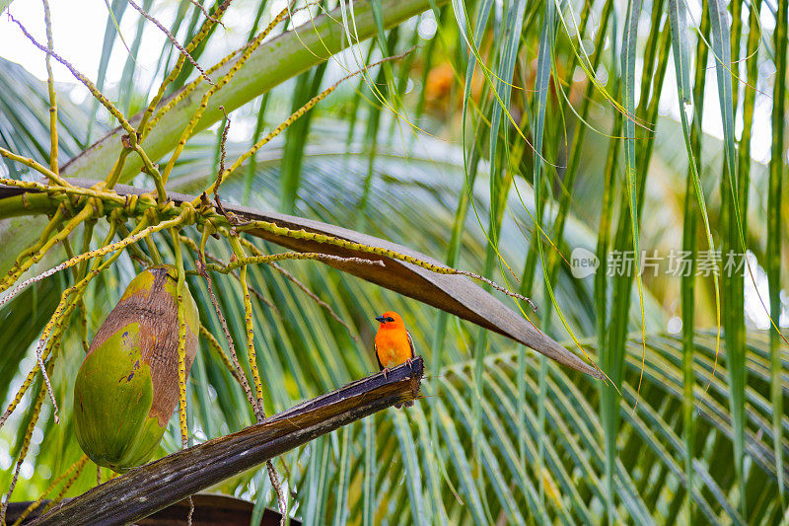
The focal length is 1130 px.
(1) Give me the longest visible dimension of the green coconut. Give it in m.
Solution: 0.24
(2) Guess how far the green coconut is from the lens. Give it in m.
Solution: 1.28
